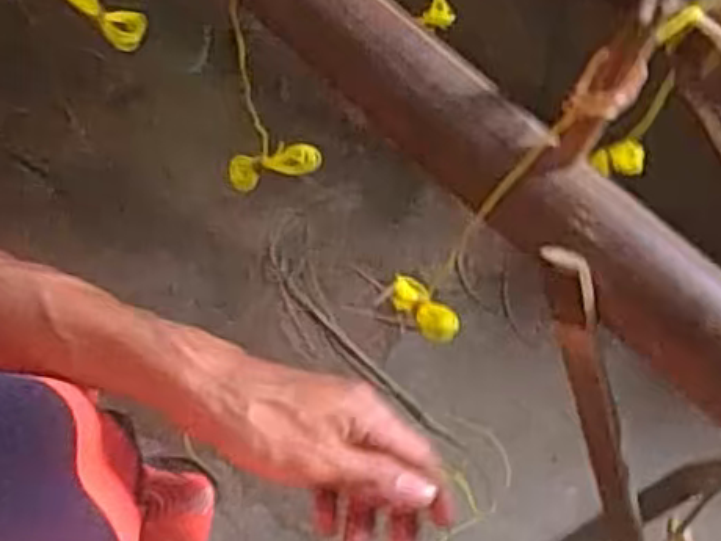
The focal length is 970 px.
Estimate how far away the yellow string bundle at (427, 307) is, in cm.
61.2
